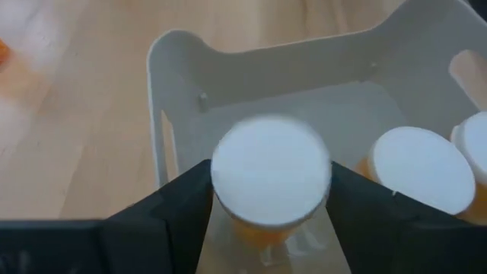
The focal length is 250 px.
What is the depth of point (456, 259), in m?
0.046
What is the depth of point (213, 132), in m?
0.187
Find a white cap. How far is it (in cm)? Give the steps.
Position in the image: (271, 167)
Edge pixels: (212, 160), (329, 182)
Span in the image = √((329 - 212)² + (182 - 160)²) = 119 px
Actual span ≈ 4.4 cm
Distance from the camera = focal length × actual span / span in the image = 250 × 4.4 / 119 = 9.2 cm
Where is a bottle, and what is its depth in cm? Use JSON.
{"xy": [469, 133], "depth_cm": 12.7}
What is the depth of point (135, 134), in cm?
19.0
